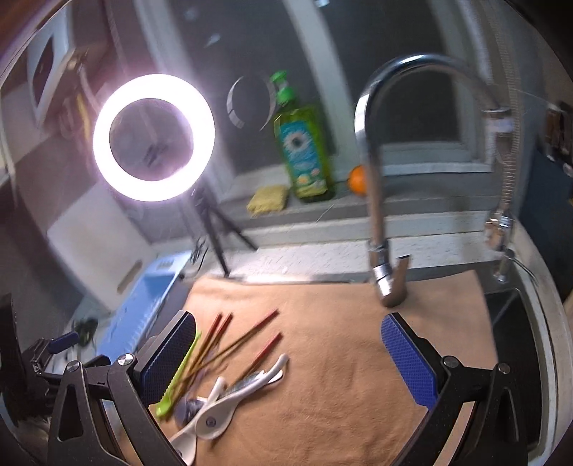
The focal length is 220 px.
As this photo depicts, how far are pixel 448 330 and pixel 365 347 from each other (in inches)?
4.62

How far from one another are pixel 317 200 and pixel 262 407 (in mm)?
399

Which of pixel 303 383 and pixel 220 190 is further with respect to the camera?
pixel 220 190

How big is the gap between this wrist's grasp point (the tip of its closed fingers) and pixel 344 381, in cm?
17.3

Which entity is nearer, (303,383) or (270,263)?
(303,383)

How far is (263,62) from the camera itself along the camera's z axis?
379mm

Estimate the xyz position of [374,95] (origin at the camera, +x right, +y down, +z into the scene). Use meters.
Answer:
(0.083, -0.148, 0.164)

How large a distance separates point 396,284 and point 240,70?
1.838 ft

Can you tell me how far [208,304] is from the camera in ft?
1.315

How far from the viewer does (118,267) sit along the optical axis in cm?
57.2

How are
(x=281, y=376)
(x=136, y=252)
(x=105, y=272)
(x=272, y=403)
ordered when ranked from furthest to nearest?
1. (x=136, y=252)
2. (x=105, y=272)
3. (x=281, y=376)
4. (x=272, y=403)

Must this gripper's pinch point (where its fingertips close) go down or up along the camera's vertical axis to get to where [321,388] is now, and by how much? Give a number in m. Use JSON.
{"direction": "down", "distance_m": 0.133}

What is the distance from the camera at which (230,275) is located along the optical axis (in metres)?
0.516

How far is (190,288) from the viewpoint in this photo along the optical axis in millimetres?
496

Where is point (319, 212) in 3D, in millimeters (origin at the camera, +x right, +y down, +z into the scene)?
(68, -79, 461)

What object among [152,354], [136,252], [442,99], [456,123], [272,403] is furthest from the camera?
[136,252]

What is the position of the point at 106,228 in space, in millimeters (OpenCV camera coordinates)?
(-593, -69, 542)

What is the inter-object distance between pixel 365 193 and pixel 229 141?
0.384m

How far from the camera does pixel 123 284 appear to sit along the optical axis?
58.4cm

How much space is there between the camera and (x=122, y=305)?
427 mm

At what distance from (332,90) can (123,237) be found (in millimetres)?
753

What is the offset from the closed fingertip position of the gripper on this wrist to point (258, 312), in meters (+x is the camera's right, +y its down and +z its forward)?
(-0.051, 0.068, 0.226)

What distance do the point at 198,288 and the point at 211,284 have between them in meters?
0.034

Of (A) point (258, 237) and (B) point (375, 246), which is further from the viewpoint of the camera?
(A) point (258, 237)

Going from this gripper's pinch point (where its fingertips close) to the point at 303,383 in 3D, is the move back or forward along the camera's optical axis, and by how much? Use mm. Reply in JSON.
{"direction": "forward", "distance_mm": 113}

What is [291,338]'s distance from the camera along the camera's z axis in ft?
0.983

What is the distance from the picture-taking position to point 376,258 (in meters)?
0.307
